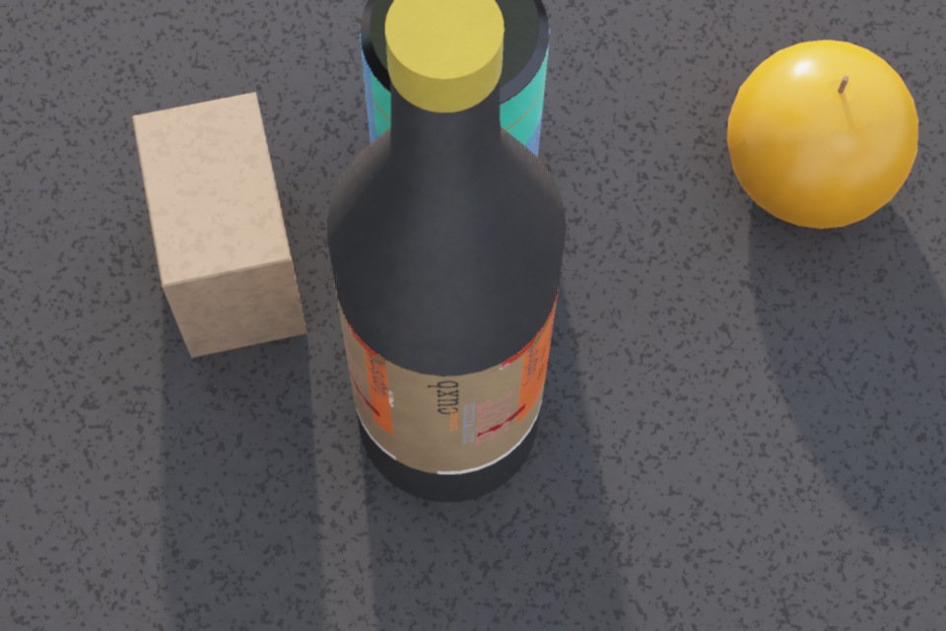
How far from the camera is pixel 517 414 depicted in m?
0.61

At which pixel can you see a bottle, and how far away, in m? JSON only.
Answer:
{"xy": [446, 263], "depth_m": 0.486}

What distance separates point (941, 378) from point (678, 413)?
11.5 cm

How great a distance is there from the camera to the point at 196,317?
66.5 cm

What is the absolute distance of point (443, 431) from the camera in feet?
1.94

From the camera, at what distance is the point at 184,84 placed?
753 mm

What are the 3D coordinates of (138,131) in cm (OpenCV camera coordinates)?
(-13.4, -7.3, 65.6)

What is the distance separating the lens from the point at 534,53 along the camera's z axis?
0.63 m

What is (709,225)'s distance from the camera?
2.390 feet

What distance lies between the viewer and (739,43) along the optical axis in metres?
0.76

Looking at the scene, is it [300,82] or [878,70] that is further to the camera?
[300,82]

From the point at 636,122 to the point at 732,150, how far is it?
6.2 centimetres

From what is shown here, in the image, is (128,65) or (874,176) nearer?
(874,176)

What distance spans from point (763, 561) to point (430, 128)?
308 mm

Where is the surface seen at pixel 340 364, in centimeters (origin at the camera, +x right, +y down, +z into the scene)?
(-5.7, 2.1, 70.1)

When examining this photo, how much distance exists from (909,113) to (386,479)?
0.867 feet

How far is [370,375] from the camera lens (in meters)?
0.57
